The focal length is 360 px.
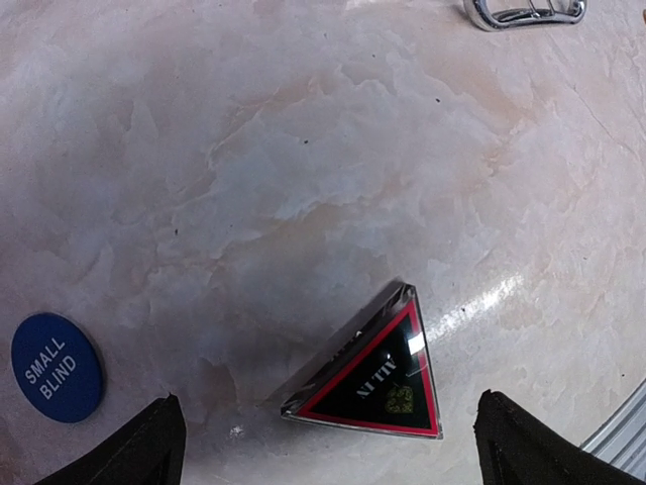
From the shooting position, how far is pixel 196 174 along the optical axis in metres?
0.128

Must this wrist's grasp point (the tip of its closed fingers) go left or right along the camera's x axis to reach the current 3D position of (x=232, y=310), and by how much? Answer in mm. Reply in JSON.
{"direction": "left", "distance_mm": 35}

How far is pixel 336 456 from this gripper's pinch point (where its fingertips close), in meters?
0.055

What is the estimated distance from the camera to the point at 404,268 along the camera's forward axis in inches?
5.45

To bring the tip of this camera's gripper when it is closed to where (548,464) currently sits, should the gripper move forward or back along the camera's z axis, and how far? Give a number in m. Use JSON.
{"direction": "back", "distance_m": 0.040}

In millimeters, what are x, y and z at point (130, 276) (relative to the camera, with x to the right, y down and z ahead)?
(-74, 13, 123)

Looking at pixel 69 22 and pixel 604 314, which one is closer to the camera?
pixel 69 22

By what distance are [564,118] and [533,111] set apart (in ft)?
0.079

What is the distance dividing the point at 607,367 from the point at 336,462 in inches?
6.52

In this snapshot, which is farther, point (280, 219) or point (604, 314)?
point (604, 314)

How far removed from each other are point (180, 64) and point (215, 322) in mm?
106

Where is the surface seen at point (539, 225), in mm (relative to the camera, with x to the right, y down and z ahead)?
(102, -8, 149)

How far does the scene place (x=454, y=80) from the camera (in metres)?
0.145

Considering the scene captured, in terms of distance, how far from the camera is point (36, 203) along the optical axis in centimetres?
11.7

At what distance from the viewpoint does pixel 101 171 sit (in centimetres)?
12.2

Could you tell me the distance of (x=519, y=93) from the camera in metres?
0.150

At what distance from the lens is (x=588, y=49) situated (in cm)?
16.2

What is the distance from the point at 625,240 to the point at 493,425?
162 millimetres

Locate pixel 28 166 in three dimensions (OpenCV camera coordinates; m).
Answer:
(-0.129, -0.034, 0.116)

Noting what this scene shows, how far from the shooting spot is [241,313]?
0.129m

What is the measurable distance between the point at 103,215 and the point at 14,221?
0.049m

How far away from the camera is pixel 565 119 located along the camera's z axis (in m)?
0.154

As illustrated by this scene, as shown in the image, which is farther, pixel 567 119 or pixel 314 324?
pixel 567 119

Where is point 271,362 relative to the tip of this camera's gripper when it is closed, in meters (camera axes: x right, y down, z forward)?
(-0.022, -0.005, 0.036)

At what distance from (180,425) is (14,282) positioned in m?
0.101
